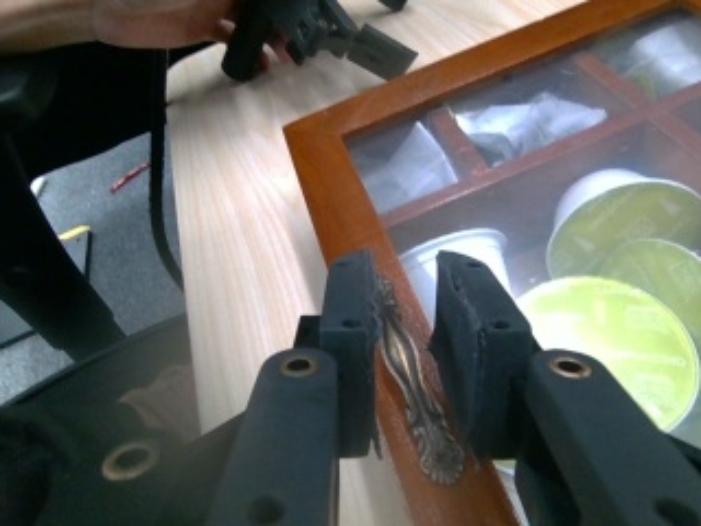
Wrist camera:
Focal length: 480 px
The picture puts the ornate metal handle @ (415,380) at a depth of 4.1 in.
Looking at the spot at (239,84) and the spot at (410,211), what sits nearer the lens is the spot at (410,211).
The spot at (669,327) sits 5.1 in from the camera.
Seen from the camera, the spot at (399,145) lies at a depth of 7.5 in.
